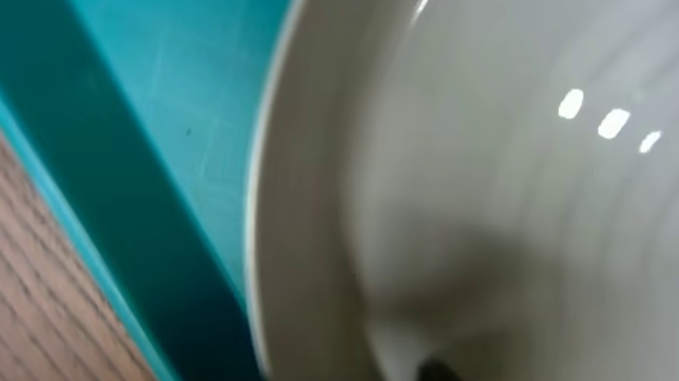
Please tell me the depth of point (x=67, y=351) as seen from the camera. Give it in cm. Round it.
Somewhere near 12 centimeters.
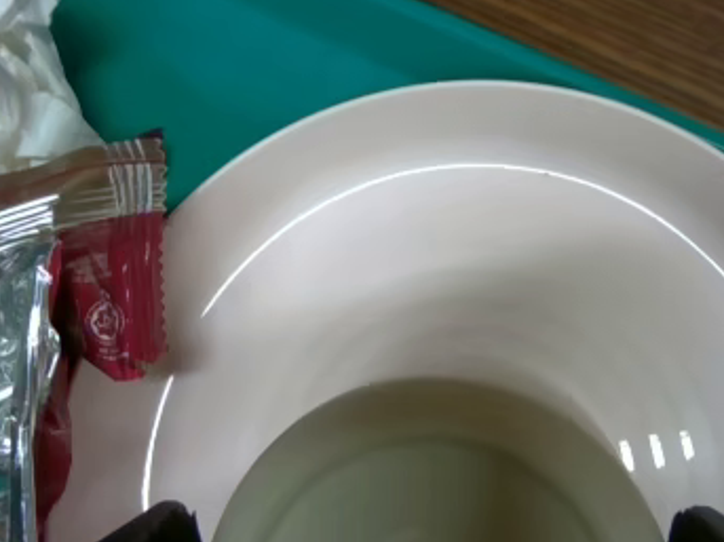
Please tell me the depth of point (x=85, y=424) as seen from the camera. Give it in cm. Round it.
Somewhere near 15 centimeters.
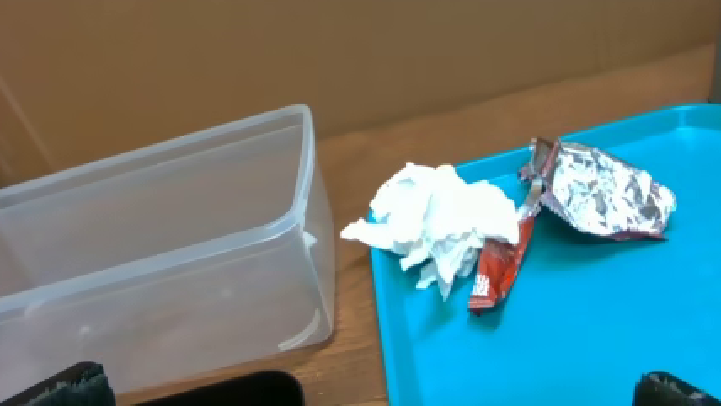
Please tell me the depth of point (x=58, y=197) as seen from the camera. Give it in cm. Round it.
Somewhere near 47 centimeters.
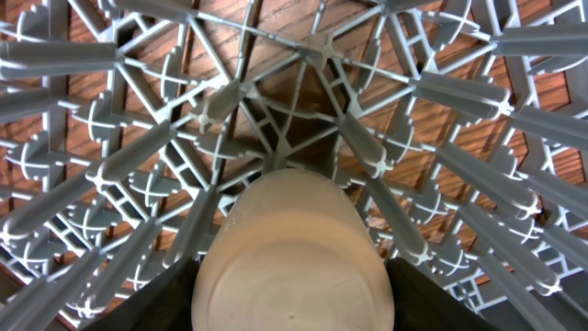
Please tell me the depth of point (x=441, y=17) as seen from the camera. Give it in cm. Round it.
Somewhere near 18 centimeters.
